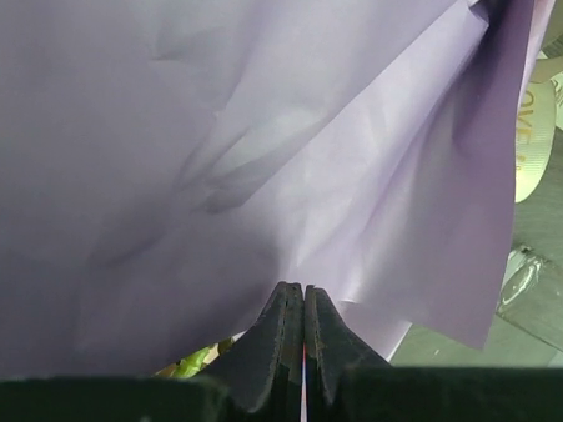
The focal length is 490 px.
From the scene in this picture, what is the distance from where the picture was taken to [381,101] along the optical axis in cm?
15.8

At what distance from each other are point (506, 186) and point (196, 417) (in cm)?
15.7

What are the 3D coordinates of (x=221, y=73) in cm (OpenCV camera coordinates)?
(-1.5, -3.5, 12.9)

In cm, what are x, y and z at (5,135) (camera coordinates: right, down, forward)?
(-6.0, -1.6, 11.1)

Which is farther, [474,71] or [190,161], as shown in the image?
[474,71]

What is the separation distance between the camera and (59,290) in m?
0.13

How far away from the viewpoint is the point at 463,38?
157 millimetres

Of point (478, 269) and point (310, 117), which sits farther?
point (478, 269)

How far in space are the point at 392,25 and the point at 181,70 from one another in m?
0.06

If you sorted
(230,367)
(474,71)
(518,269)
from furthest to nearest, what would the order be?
1. (518,269)
2. (474,71)
3. (230,367)

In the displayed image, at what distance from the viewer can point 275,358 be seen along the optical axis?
8.5cm

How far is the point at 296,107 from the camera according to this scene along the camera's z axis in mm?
144

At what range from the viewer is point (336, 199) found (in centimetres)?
16.6

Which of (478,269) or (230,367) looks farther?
(478,269)

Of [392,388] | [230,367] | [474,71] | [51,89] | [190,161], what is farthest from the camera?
[474,71]

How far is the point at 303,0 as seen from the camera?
0.421ft

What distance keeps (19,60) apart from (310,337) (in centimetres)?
8.3

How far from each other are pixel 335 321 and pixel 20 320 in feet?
0.27

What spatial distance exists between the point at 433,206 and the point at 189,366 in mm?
102

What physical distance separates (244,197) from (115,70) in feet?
0.17

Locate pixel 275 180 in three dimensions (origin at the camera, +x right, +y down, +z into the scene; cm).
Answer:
(-0.2, -0.9, 15.1)

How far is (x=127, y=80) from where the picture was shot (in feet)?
0.39

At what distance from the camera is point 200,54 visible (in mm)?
124
